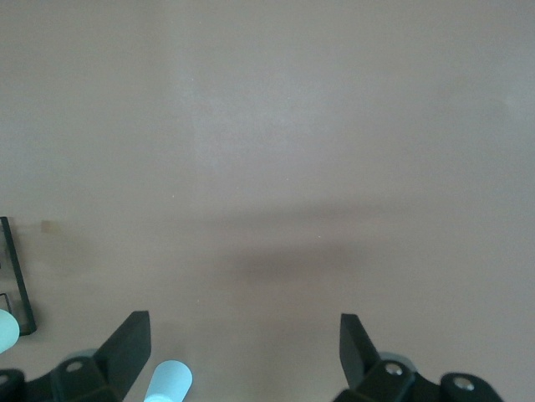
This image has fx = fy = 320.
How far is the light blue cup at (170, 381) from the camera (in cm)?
60.0
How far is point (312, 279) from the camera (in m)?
0.594
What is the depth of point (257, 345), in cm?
61.2
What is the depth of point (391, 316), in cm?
60.0
